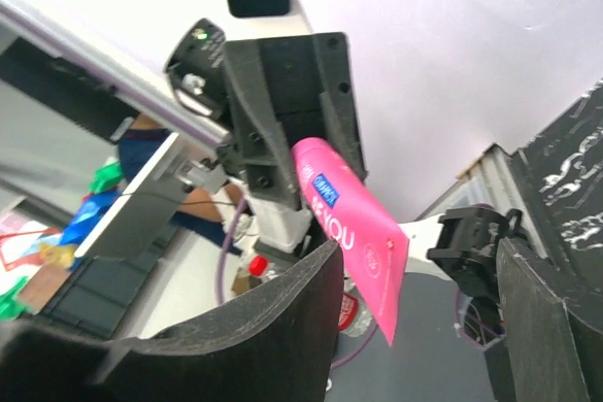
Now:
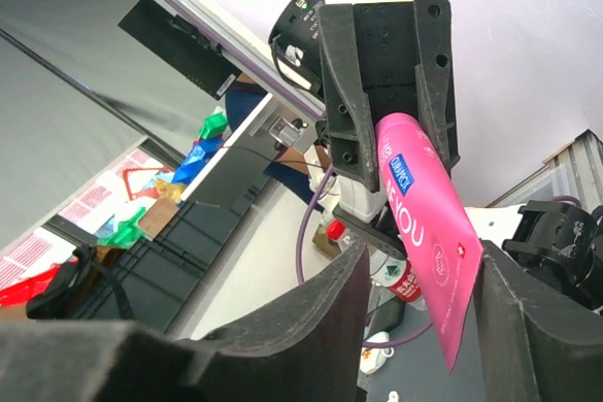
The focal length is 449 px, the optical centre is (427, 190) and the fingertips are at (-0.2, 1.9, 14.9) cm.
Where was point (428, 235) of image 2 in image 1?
[358, 237]
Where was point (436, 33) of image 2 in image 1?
[336, 63]
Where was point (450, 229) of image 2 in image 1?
[379, 228]
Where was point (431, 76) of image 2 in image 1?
[337, 102]
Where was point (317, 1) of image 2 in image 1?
[216, 31]
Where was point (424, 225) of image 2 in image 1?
[353, 230]
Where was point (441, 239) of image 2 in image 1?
[371, 238]
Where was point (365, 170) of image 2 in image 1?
[286, 192]
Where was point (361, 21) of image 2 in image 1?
[266, 55]
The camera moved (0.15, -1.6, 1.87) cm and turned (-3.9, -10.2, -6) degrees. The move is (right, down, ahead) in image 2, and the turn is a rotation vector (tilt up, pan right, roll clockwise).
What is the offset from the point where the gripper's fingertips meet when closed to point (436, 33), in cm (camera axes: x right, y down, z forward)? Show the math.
Match in image 1: (336, 63)
Lens distortion: small
With the camera's turn undone = (336, 63) rotated by (3.9, 10.2, 6) degrees = (431, 27)
Disparity in y = 27 - 33 = -6 px, too small to triangulate
Estimated depth ≈ 26.7 cm
Right of the camera = (x - centre x) × depth / focal length = (436 - 427) × 26.7 / 449 = 0.5 cm
Down from the camera = (y - centre y) × depth / focal length = (33 - 190) × 26.7 / 449 = -9.3 cm
From the fingertips = (right, down, depth) - fingertips = (0.5, -9.3, 26.7) - (-0.2, 1.9, 14.9) = (0.7, -11.2, 11.8) cm
Between the fingers? no
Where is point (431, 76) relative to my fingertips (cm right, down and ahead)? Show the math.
Match in image 1: (337, 102)
Lens distortion: small
With the camera's turn undone = (337, 102) rotated by (3.9, 10.2, 6) degrees = (428, 67)
Disparity in y = 67 - 76 = -9 px, too small to triangulate
Estimated depth ≈ 25.7 cm
Right of the camera = (x - centre x) × depth / focal length = (431 - 427) × 25.7 / 449 = 0.2 cm
Down from the camera = (y - centre y) × depth / focal length = (76 - 190) × 25.7 / 449 = -6.5 cm
From the fingertips = (right, down, depth) - fingertips = (0.2, -6.5, 25.7) - (-0.2, 1.9, 14.9) = (0.4, -8.4, 10.8) cm
Between the fingers? no
